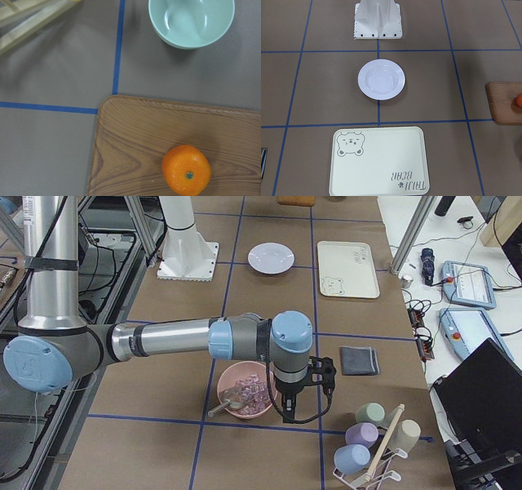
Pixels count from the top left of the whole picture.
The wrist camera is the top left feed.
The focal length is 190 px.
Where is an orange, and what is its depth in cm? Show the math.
Pixel: (186, 170)
Endpoints: (166, 181), (207, 160)
Apparent size = sqrt((207 - 166)^2 + (181 - 160)^2) = 46 px
True size: about 6.9 cm
Distance = focal length * true size / apparent size = 190 * 6.9 / 46 = 28.5 cm
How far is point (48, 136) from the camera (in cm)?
34.1
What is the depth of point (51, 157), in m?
0.338
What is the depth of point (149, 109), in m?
0.328
